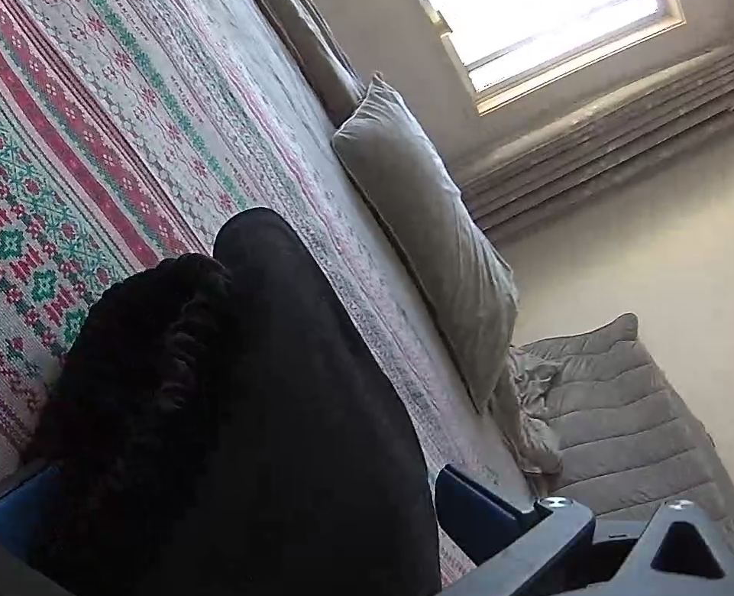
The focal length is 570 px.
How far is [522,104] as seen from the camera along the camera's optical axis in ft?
8.304

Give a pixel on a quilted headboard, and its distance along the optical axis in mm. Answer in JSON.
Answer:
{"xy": [631, 414], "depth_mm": 1711}

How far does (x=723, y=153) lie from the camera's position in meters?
2.449

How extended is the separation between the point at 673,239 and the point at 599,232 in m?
0.377

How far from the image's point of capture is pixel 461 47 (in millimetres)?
2444

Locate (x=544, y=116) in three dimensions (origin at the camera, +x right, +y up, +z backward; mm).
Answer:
(874, 863, -2553)

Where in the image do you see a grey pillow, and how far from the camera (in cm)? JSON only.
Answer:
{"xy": [432, 247], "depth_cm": 101.0}

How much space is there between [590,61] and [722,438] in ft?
5.793

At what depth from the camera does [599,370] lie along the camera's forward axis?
1.893 meters

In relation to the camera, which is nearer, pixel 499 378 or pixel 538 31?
pixel 499 378

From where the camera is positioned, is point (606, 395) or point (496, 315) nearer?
point (496, 315)

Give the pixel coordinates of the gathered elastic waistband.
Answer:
(157, 362)

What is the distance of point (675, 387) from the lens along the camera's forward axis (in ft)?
5.917

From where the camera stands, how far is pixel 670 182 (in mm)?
2503

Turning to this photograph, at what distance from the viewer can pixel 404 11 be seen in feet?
7.513

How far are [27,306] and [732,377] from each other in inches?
84.06

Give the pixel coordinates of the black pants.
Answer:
[263,391]

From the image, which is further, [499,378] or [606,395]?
[606,395]

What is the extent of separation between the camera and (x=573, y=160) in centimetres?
254.8

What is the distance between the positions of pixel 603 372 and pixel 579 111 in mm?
1289

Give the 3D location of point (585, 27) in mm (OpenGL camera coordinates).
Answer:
(1108, 1299, -2399)
